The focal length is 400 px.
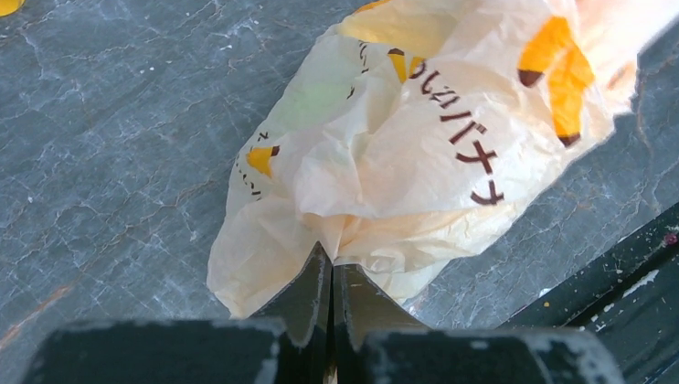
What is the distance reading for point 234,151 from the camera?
0.289m

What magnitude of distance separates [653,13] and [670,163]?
304mm

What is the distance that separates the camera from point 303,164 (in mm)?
120

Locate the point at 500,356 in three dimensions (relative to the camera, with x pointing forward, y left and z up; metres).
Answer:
(0.031, -0.013, -0.013)

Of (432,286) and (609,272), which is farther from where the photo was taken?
(609,272)

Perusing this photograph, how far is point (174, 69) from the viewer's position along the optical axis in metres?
0.298

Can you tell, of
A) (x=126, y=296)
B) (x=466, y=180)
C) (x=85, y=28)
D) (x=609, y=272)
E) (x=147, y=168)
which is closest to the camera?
(x=466, y=180)

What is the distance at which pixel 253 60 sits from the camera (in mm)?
312

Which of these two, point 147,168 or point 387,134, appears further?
point 147,168

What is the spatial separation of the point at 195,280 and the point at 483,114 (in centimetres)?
21.7

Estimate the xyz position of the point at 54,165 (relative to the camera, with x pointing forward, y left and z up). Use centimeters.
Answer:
(26.3, 19.1, 1.7)

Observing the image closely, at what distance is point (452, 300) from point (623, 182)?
7.75 inches

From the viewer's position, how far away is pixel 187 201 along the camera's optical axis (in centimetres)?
27.3

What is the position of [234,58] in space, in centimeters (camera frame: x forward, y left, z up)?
(30.9, 8.2, 10.3)

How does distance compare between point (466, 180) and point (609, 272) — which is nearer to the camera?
point (466, 180)

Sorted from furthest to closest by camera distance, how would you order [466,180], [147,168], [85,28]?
1. [85,28]
2. [147,168]
3. [466,180]

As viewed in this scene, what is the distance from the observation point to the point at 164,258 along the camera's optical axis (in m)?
0.260

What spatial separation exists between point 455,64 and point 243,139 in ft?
0.669

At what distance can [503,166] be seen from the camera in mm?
109

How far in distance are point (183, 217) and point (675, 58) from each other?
19.19 inches

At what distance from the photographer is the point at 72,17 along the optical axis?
294 millimetres

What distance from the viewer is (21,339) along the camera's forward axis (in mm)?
233

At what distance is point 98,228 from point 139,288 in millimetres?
49
